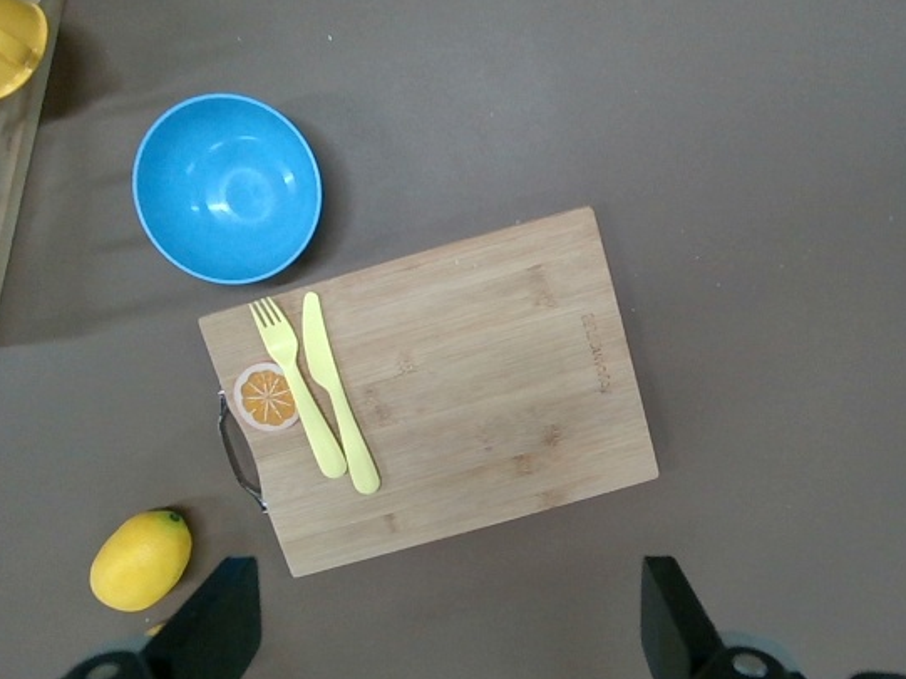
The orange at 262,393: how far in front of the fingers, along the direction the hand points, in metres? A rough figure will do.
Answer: 0.36 metres
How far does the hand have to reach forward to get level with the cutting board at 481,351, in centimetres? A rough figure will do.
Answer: 37 centimetres
